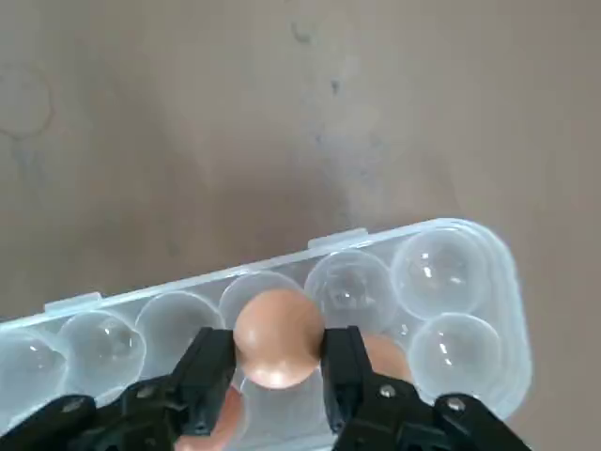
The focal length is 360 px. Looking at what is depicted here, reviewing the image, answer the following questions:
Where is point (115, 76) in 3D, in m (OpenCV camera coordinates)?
(-0.110, -0.089, 0.211)

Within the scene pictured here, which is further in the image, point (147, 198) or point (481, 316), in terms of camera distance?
point (147, 198)

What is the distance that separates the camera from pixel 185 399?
0.10m

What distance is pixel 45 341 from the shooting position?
20.1 cm

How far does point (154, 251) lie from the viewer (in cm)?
22.1

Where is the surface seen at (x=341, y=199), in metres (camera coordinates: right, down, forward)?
(0.022, -0.017, 0.214)

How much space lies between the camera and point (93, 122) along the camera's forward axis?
0.702 ft

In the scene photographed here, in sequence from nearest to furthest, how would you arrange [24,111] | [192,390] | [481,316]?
1. [192,390]
2. [481,316]
3. [24,111]

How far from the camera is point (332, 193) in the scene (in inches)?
8.43

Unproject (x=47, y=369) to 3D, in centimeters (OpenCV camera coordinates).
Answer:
(-15.2, 8.3, 21.4)

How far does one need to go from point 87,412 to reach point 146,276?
0.14 metres

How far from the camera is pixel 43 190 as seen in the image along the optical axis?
219 mm

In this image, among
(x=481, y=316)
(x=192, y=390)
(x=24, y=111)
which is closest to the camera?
(x=192, y=390)

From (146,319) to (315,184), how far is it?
0.12 meters

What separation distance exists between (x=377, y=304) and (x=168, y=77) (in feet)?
0.58

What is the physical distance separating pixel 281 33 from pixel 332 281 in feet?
0.47

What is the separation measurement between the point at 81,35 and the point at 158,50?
1.80 inches

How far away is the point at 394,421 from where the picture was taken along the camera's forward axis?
0.09 meters

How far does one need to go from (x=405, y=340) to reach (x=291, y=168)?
0.12 meters

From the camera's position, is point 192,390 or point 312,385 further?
point 312,385

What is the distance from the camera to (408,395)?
95 millimetres

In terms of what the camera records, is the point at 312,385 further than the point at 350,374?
Yes

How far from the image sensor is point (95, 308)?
194 millimetres
